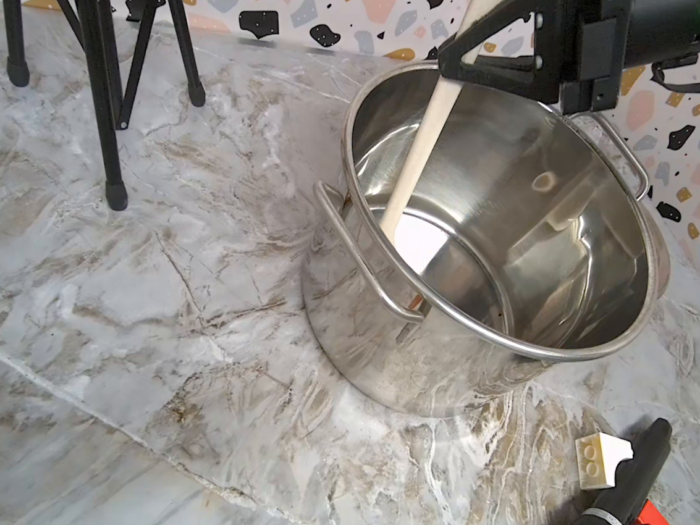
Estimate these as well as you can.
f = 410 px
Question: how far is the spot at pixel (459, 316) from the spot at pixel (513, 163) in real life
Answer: 25.1cm.

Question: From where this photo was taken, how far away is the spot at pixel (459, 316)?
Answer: 24.5cm.

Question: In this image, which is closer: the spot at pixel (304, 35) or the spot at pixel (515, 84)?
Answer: The spot at pixel (515, 84).

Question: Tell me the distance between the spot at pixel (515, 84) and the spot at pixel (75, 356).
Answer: 36.8cm.

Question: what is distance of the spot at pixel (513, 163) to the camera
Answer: 44.1cm.

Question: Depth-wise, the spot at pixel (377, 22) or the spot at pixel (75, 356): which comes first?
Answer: The spot at pixel (75, 356).

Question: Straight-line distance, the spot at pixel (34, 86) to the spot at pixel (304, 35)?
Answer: 36.9cm.

